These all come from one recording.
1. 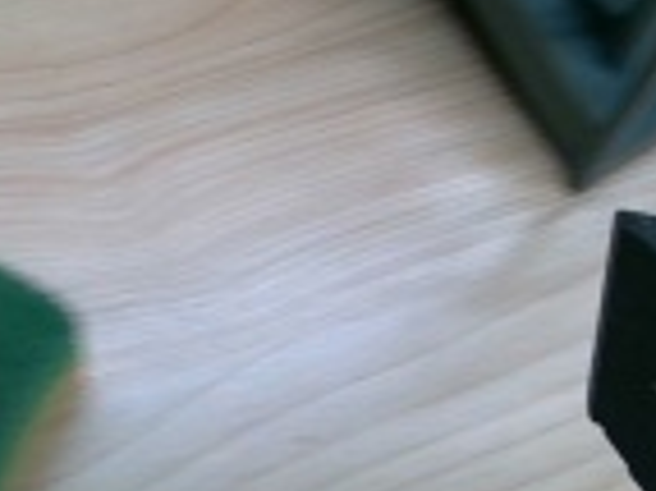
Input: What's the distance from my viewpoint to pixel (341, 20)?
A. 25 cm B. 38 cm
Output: A.
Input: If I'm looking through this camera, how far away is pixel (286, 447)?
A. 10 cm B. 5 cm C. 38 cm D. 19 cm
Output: D.
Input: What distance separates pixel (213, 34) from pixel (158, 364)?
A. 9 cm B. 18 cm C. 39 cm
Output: A.
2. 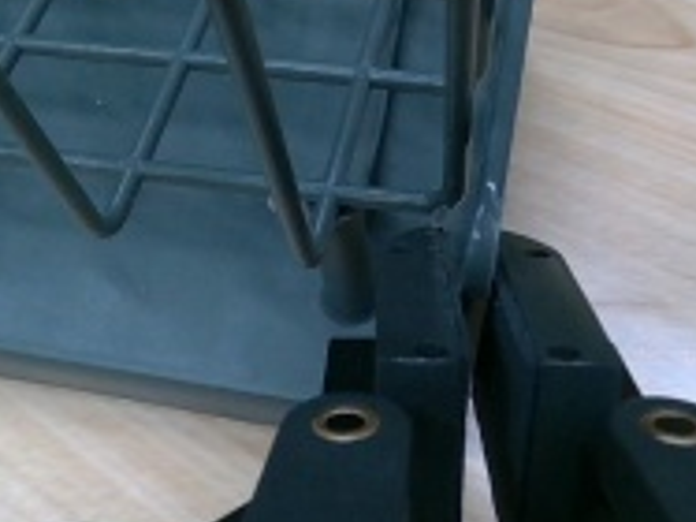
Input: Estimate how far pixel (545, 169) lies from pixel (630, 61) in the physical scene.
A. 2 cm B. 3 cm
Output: B.
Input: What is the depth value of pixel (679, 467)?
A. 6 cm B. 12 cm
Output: A.
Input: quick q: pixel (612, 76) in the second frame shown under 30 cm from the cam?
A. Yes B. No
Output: A.
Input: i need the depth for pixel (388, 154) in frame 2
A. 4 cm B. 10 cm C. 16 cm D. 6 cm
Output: C.
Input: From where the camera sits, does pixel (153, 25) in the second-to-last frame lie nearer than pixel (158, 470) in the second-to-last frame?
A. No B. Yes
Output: A.
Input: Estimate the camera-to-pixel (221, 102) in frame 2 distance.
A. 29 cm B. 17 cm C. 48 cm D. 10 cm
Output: B.
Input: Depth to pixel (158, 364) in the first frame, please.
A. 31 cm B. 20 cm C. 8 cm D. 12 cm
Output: B.
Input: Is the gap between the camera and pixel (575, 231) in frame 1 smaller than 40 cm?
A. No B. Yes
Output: B.
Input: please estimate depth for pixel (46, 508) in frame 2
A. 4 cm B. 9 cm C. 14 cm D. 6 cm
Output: C.
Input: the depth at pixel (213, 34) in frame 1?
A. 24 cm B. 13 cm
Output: A.
